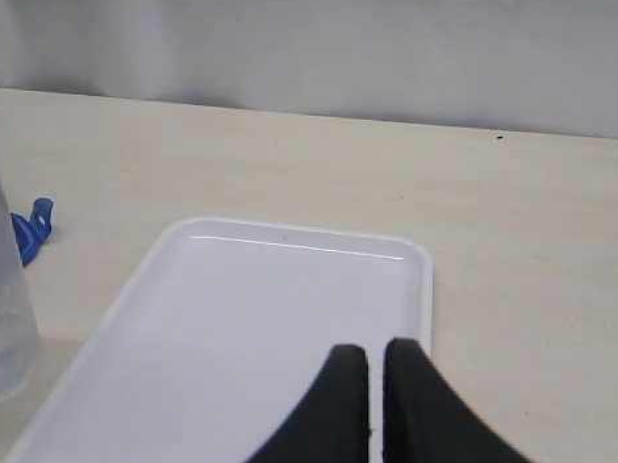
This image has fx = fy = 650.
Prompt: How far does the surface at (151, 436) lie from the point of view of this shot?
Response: Estimated at 13.9 in.

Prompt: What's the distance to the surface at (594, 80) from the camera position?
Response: It's 25.1 in away.

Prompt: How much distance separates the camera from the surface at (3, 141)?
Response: 25.7 in or so.

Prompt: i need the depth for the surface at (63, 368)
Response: It's about 15.6 in away.

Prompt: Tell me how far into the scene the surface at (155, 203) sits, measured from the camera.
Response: About 22.0 in.

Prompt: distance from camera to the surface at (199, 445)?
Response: Around 13.7 in.

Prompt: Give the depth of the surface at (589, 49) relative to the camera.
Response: Close to 24.4 in.

